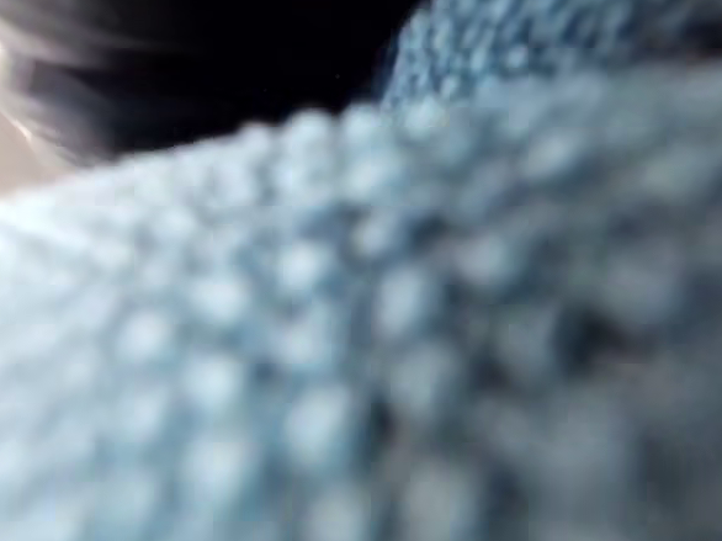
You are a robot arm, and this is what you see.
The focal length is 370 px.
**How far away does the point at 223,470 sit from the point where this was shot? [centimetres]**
2.2

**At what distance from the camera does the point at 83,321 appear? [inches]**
0.9

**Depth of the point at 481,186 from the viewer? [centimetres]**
3.9

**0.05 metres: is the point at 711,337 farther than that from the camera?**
No.

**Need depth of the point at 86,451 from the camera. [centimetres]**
2.4

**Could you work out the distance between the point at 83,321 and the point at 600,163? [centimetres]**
4.4

